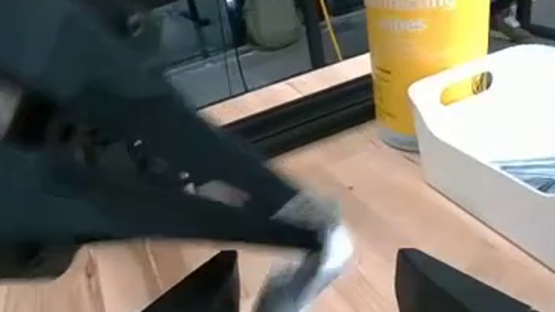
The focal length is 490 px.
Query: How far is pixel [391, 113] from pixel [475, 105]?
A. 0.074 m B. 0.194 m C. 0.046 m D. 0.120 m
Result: A
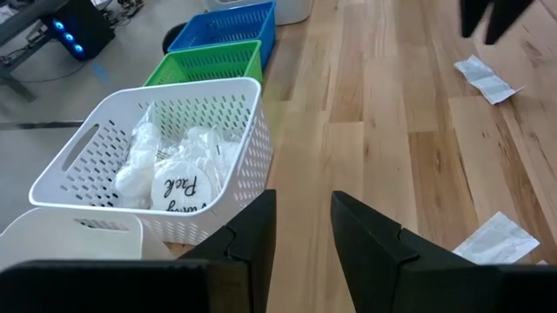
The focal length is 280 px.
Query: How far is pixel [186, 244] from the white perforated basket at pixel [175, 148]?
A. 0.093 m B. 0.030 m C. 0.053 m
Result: A
